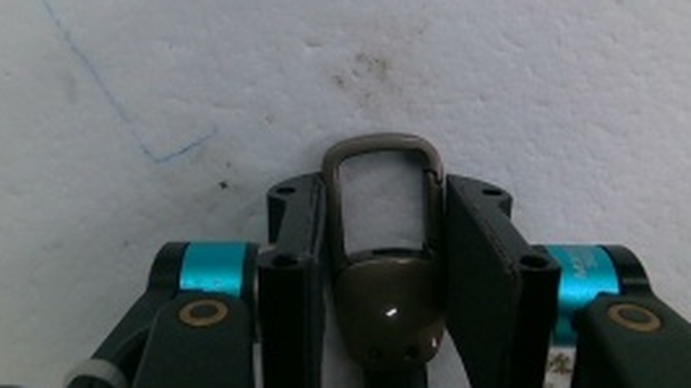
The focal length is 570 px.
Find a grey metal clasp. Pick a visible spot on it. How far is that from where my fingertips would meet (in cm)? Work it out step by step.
Where the fingertips would meet: at (377, 232), depth ≈ 11.4 cm
Grey metal clasp: at (387, 279), depth ≈ 8.8 cm
Ahead = object depth - fingertip depth = 8.8 - 11.4 = -2.6 cm
Right of the fingertips ≈ -0.1 cm
Down from the fingertips ≈ 0.6 cm
Straight-line distance = sqrt(ahead^2 + right^2 + down^2) = sqrt((-2.6)^2 + (-0.1)^2 + 0.6^2) = 2.7 cm
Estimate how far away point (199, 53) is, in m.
0.10
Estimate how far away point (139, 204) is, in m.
0.11
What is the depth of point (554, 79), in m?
0.10
